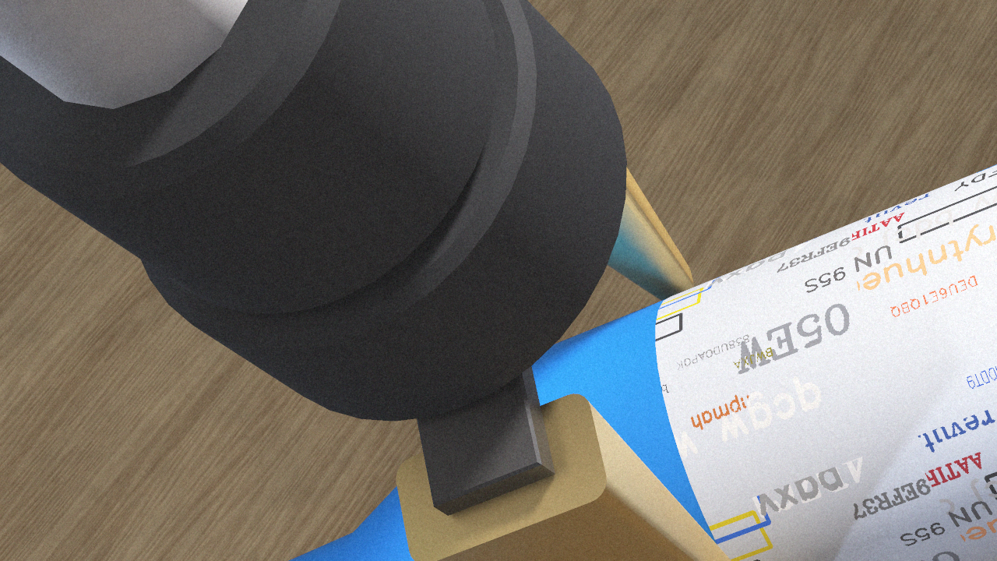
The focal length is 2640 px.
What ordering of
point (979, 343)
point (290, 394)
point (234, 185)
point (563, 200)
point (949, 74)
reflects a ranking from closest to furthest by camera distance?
point (234, 185) → point (563, 200) → point (979, 343) → point (290, 394) → point (949, 74)

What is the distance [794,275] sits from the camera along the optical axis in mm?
532

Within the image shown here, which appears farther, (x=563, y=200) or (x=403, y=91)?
(x=563, y=200)

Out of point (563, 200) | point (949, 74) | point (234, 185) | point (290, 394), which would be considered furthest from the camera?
point (949, 74)

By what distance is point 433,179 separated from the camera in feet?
1.271

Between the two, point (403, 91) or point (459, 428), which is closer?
point (403, 91)

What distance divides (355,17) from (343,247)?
1.53 inches

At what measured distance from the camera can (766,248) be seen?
2.195 metres

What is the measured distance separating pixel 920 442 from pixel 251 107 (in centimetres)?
19.9

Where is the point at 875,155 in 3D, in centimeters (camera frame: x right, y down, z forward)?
(32.3, -10.7, 226.6)

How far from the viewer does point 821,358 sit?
51.7cm

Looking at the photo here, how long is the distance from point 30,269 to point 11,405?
151mm

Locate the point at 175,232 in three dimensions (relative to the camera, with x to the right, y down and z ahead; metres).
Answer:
(-0.046, -0.007, 0.374)

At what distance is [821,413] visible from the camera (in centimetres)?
51.5

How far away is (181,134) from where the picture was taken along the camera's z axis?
35.9 centimetres

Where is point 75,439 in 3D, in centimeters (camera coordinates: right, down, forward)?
(-33.3, 12.5, 208.1)

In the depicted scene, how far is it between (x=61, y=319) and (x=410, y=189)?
1.820 metres

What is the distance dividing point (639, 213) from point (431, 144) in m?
0.158

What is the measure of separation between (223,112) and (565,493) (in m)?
0.099

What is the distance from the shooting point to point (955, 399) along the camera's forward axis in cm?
50.6

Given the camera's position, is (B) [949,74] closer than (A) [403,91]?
No

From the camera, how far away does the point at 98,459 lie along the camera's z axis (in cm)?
206.5

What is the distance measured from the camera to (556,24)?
240.1cm
